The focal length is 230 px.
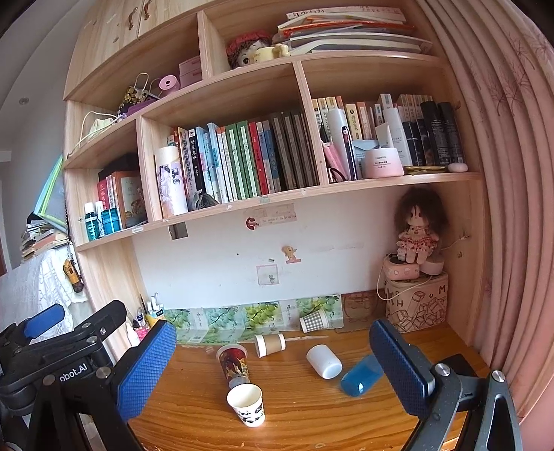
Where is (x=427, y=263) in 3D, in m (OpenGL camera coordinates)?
(0.440, -0.098, -0.570)

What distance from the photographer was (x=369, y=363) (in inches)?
16.90

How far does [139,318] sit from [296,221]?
641 mm

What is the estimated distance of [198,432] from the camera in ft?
1.082

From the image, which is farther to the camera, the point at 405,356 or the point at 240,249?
the point at 240,249

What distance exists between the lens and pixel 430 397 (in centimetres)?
5.1

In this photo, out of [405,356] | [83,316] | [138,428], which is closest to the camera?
[405,356]

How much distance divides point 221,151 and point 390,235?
0.569 meters

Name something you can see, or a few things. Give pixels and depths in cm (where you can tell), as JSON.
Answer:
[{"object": "panda cup", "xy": [246, 398], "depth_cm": 37.9}, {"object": "blue cup", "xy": [360, 375], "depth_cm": 39.7}, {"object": "black phone", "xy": [458, 362], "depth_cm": 35.8}, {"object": "pink curtain", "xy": [514, 213]}]

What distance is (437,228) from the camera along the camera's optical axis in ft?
1.812

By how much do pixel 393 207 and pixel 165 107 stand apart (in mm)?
705

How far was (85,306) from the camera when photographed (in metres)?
0.583

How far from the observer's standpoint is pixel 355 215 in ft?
2.298

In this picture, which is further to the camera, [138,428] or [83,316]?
[83,316]

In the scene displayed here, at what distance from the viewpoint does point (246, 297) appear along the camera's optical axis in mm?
786

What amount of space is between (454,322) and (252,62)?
3.036ft

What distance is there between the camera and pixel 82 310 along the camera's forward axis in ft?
1.863

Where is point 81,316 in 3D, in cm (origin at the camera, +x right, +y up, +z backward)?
(-70.0, -29.7, -55.5)
